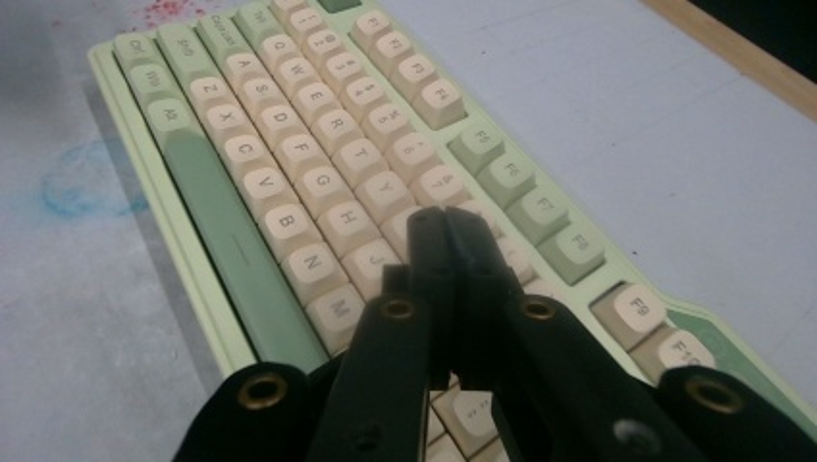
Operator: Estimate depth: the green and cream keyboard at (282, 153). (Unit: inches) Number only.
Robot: 6.4
